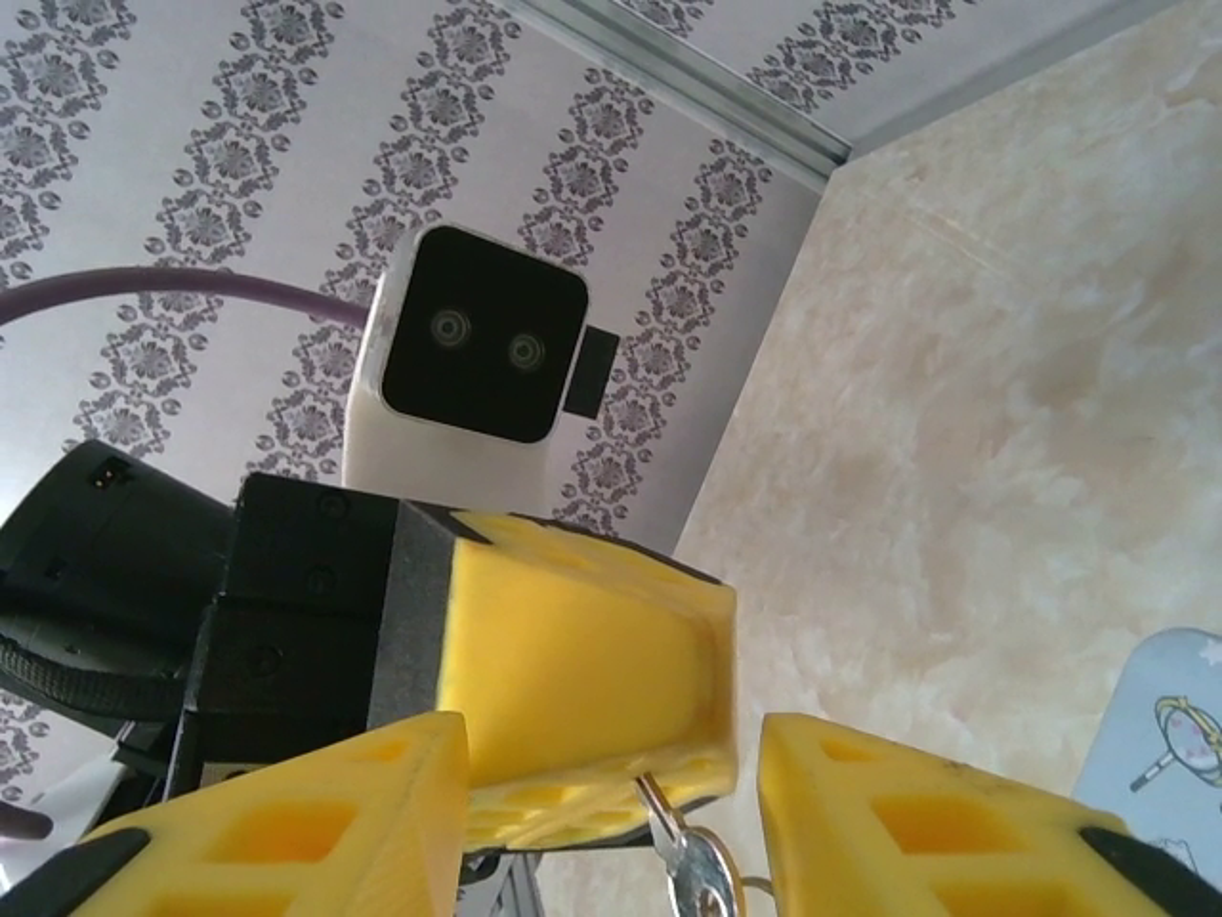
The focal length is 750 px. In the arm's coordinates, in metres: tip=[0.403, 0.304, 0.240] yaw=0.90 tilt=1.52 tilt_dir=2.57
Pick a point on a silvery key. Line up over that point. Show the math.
Silvery key: at (682, 870)
Going straight down, the gripper lands at: (616, 750)
Offset right in the picture ≈ -0.005 m, ignoring height (the point only appears right of the landing spot because of the viewpoint)
Offset up in the picture ≈ -0.009 m
Picture right, in the arm's axes = (cos(yaw), sin(yaw)) = (cos(0.90), sin(0.90)) = (0.622, 0.783)
Picture up, in the arm's axes = (-sin(yaw), cos(yaw)) = (-0.783, 0.622)
Move = offset right × picture right + offset up × picture up = -0.005 × (0.622, 0.783) + (-0.009) × (-0.783, 0.622) = (0.004, -0.010) m
Goal = tip + move = (0.403, 0.304) + (0.004, -0.010) = (0.407, 0.294) m
Distance to move = √(0.004² + (-0.010)²) = 0.011 m
Lined up before moving (within 0.02 m)? 0.011 < 0.02, so yes
